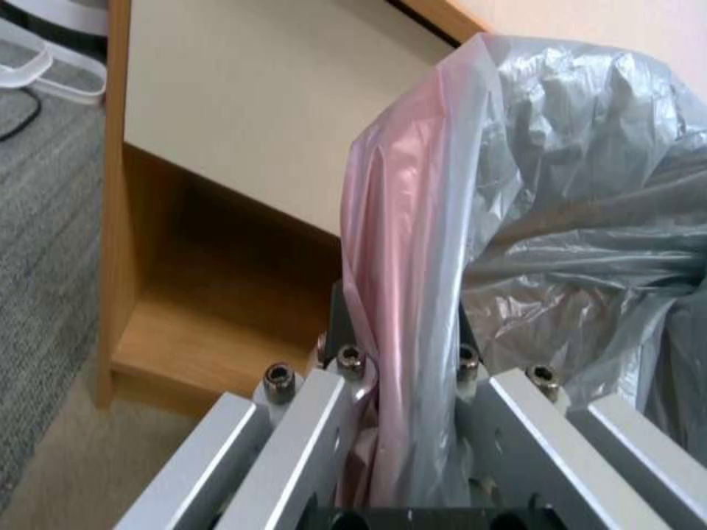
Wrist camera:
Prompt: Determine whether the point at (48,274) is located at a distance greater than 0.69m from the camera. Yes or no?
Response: no

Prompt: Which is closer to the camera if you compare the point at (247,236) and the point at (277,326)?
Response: the point at (277,326)

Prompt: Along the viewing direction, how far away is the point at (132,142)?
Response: 0.271m

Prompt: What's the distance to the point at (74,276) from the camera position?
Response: 0.507m

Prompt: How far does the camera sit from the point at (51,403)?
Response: 0.406m

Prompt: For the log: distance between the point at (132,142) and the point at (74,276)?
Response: 0.339m

